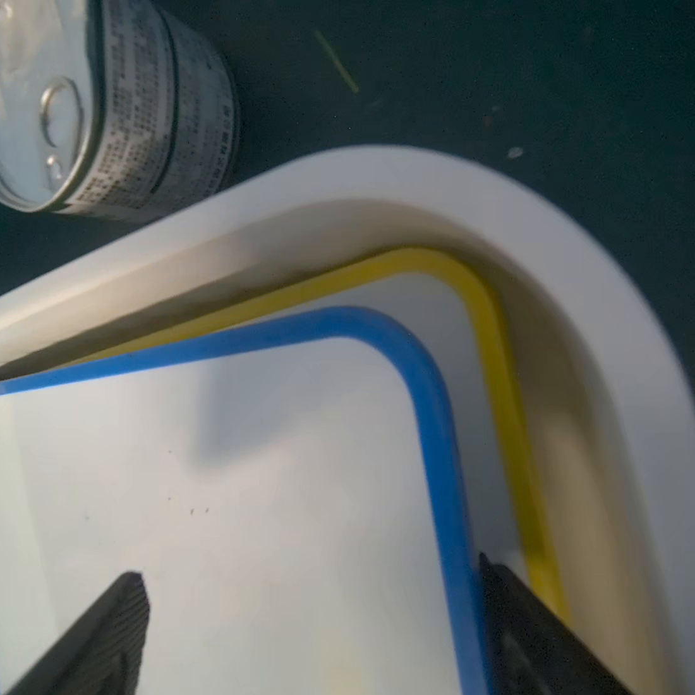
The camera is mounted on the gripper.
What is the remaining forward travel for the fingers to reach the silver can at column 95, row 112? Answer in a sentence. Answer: The silver can at column 95, row 112 is 0.067 m ahead.
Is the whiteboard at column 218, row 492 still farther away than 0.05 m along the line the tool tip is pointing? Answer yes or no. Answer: No
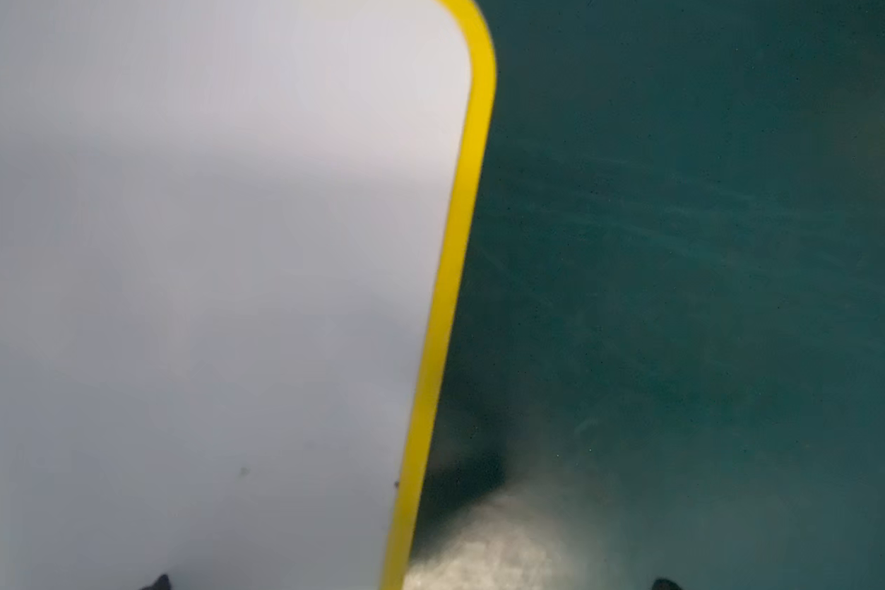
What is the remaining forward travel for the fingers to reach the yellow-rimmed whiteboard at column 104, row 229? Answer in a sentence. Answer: The yellow-rimmed whiteboard at column 104, row 229 is 0.026 m ahead.
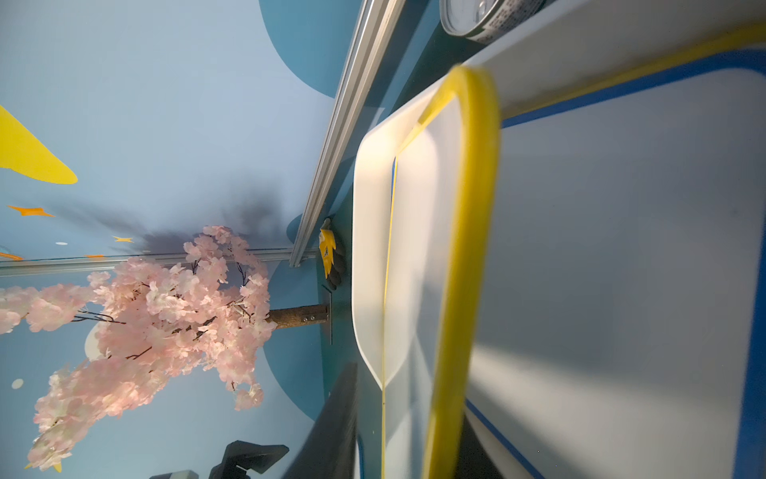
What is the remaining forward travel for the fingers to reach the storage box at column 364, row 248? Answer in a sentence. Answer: The storage box at column 364, row 248 is 0.239 m ahead.
